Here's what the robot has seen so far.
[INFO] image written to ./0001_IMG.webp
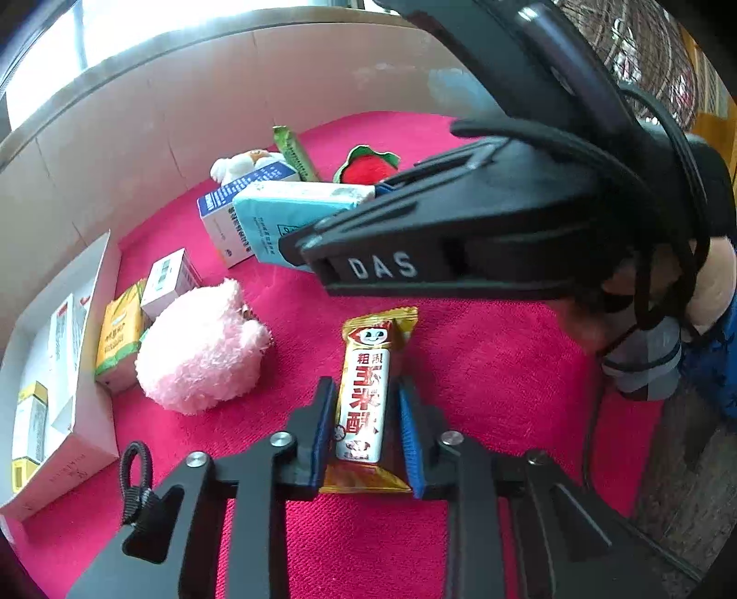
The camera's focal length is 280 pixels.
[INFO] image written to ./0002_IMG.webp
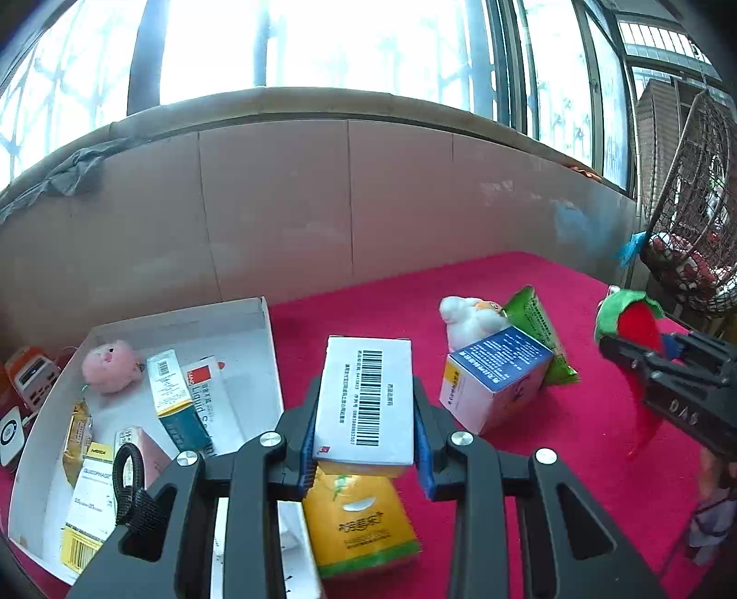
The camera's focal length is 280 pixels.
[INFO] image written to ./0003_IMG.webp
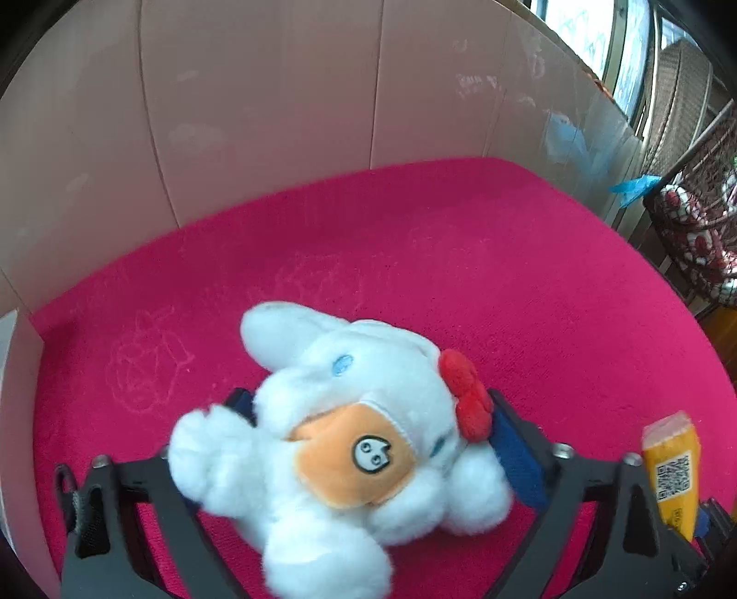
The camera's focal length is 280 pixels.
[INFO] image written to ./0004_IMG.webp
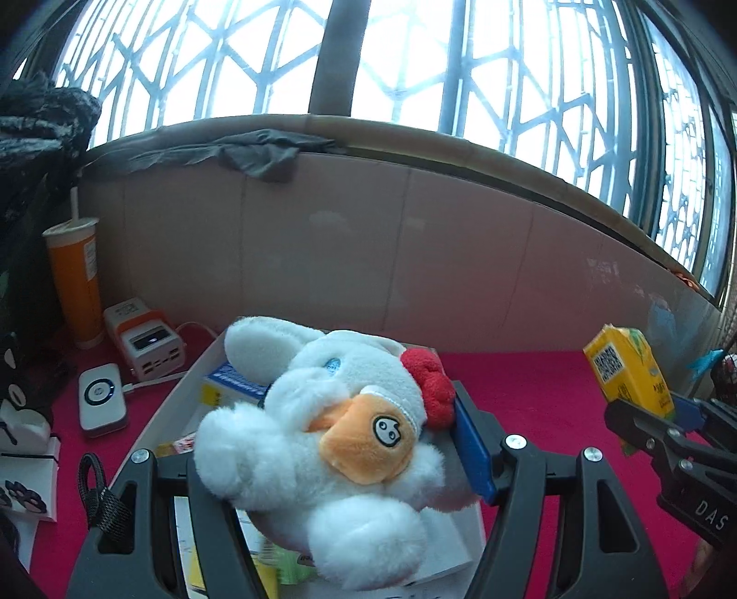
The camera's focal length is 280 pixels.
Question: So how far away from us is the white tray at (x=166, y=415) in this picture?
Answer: 0.182 m

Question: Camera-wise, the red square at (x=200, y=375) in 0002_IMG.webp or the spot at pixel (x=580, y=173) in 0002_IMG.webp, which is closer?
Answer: the red square at (x=200, y=375) in 0002_IMG.webp

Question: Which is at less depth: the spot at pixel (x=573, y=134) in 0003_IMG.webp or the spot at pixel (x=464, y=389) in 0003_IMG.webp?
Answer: the spot at pixel (x=464, y=389) in 0003_IMG.webp

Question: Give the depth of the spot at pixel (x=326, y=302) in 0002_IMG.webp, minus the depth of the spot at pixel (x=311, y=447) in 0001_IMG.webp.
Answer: 0.309 m

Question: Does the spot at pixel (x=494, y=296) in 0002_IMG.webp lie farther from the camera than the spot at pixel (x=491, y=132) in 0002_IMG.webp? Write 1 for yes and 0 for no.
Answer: 0

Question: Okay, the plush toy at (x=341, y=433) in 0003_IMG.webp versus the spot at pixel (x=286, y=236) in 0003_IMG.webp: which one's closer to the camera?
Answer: the plush toy at (x=341, y=433) in 0003_IMG.webp

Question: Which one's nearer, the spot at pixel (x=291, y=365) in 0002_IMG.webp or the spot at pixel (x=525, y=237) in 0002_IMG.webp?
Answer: the spot at pixel (x=291, y=365) in 0002_IMG.webp

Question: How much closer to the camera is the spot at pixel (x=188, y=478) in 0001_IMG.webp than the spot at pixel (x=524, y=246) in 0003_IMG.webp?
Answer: 0.146 m

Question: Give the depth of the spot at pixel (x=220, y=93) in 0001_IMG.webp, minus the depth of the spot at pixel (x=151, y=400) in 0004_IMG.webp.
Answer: 0.095 m

